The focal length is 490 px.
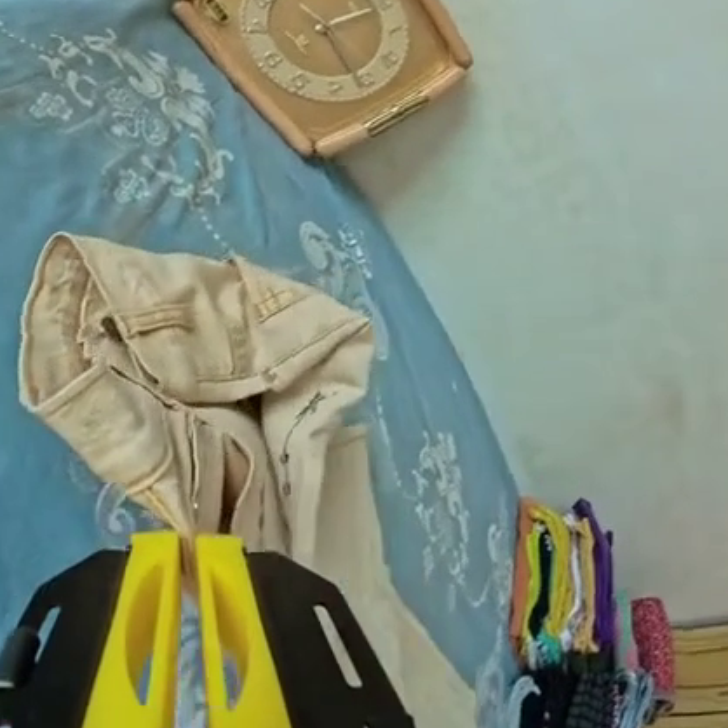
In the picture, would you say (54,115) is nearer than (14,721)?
No

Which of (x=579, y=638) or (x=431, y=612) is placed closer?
(x=431, y=612)

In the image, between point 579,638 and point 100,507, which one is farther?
point 579,638

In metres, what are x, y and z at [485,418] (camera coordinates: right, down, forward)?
(0.315, 0.126, 1.309)

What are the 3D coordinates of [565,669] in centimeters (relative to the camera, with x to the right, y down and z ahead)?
(53.9, 65.5, 102.0)

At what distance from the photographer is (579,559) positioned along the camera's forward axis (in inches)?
46.99

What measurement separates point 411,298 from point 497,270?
217 mm

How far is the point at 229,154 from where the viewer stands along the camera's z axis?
2.157 ft

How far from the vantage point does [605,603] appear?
3.578 feet

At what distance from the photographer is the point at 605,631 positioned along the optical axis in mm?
1045

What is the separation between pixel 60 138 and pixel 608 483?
150.8cm

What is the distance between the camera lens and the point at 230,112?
718 millimetres

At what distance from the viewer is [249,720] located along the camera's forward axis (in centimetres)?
6.1

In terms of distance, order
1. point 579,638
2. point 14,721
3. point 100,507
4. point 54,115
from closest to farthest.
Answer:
point 14,721 → point 100,507 → point 54,115 → point 579,638

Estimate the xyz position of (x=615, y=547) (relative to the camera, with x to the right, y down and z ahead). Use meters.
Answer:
(0.870, 0.512, 1.518)

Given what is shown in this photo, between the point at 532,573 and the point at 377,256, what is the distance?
34.30 inches

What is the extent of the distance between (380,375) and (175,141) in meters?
0.445

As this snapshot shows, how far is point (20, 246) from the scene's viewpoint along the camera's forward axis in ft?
1.050

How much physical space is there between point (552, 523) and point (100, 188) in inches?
51.80

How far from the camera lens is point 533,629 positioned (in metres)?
1.105

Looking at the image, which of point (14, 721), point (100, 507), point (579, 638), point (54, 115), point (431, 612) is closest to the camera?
point (14, 721)

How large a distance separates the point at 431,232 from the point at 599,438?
0.703m

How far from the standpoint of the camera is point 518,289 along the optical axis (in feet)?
3.755
